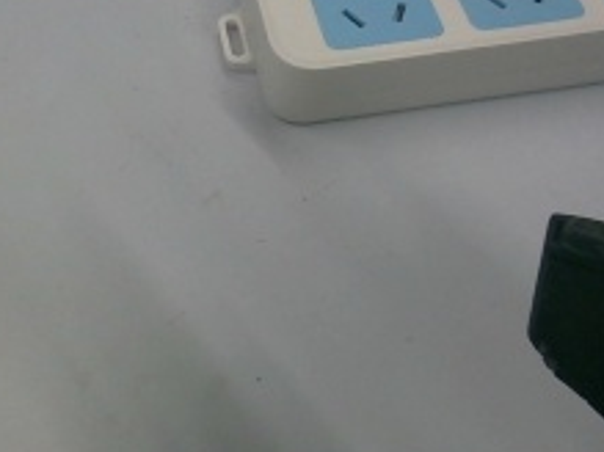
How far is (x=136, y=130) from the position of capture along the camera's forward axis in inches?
7.19

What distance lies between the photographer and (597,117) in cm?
20.7

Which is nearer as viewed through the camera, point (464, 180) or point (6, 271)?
point (6, 271)

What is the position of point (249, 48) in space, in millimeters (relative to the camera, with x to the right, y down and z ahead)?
(-17, -57, 192)

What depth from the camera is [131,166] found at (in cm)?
17.7

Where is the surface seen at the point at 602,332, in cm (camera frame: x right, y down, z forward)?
(4.0, 1.4, 9.0)

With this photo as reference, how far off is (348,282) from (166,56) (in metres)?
0.096

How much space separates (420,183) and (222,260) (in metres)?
0.065

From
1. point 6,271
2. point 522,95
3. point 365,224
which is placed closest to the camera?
point 6,271

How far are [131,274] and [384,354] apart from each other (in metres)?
0.071

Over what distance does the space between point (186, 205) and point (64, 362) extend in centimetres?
5.6

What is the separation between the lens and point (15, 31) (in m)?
0.193

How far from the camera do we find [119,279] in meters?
0.161

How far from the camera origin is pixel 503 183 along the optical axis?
19.2 cm

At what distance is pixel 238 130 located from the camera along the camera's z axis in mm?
188

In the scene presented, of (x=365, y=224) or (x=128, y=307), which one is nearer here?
(x=128, y=307)

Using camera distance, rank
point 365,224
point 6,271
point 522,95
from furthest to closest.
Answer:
point 522,95, point 365,224, point 6,271

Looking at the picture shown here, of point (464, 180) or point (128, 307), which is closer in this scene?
point (128, 307)

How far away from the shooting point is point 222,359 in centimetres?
15.7

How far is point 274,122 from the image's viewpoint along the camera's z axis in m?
0.191

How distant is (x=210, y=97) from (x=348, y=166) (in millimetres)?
49

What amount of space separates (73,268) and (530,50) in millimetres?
145

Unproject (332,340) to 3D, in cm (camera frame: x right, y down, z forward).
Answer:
(0.7, 3.0, 16.3)
